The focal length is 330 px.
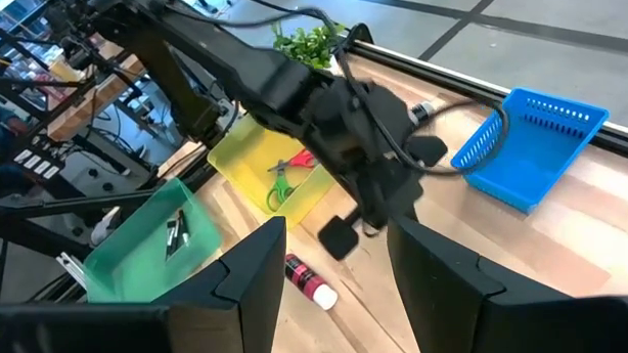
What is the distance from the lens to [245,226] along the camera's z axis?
619mm

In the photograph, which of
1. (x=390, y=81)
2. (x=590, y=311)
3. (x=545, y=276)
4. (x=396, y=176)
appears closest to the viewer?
(x=590, y=311)

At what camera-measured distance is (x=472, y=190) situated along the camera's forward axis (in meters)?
0.468

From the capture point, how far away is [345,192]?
561 millimetres

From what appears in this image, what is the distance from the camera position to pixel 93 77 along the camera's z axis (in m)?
1.499

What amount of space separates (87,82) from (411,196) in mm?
1687

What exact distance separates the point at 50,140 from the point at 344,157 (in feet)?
5.750

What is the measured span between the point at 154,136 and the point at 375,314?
2228mm

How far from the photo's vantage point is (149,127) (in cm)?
227.4

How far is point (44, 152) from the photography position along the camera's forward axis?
1537mm

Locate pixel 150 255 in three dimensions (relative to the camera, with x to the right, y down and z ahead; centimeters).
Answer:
(-33.6, 16.3, 68.2)

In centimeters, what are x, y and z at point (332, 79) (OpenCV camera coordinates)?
(2.0, -10.0, 34.4)

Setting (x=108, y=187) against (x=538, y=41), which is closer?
(x=538, y=41)

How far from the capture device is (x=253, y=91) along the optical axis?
0.337 meters

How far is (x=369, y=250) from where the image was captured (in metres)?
0.485

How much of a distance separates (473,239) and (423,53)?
172.3cm

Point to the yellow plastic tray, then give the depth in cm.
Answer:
(255, 158), 71.8 cm

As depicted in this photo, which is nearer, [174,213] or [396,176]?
[396,176]
